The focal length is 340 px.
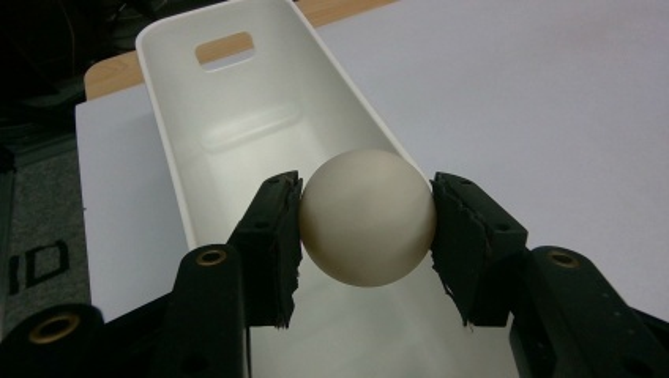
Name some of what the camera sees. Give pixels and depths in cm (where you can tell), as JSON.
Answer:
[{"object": "cream ball", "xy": [366, 218]}, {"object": "white bin", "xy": [239, 142], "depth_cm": 27.9}]

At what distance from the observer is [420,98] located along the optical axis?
0.982 ft

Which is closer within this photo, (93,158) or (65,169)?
(93,158)

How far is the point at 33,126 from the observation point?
121.4 centimetres

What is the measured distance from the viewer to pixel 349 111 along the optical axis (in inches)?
7.25

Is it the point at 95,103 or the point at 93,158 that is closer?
the point at 93,158

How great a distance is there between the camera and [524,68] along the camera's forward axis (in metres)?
0.315

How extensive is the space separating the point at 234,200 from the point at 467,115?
7.89 inches

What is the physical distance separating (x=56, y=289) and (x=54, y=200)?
0.307m

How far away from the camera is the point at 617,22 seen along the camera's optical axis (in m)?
0.346

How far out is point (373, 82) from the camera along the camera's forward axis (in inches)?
12.37

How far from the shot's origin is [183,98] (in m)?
0.247

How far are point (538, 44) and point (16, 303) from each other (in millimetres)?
1240

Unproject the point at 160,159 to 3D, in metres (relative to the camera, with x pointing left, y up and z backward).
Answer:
(0.141, 0.024, -0.277)

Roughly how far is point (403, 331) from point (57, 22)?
4.994 ft

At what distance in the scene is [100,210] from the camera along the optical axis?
0.253m

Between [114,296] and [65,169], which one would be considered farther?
[65,169]

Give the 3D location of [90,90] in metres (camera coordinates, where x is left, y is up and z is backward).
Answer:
(0.260, 0.106, -0.362)
